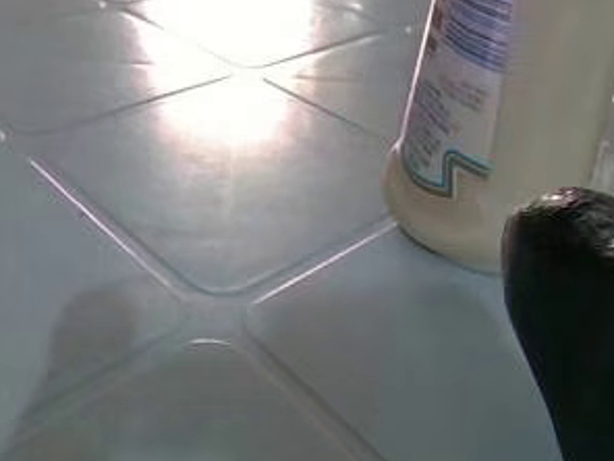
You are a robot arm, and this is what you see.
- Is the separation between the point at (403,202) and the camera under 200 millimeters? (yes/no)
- no
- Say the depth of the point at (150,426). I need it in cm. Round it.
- 18 centimeters from the camera.
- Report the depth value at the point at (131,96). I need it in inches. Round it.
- Roughly 14 inches.
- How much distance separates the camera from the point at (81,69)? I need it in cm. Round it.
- The depth is 37 centimeters.
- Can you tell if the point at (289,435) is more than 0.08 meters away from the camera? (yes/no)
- yes
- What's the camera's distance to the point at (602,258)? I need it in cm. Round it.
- Estimated at 8 centimeters.
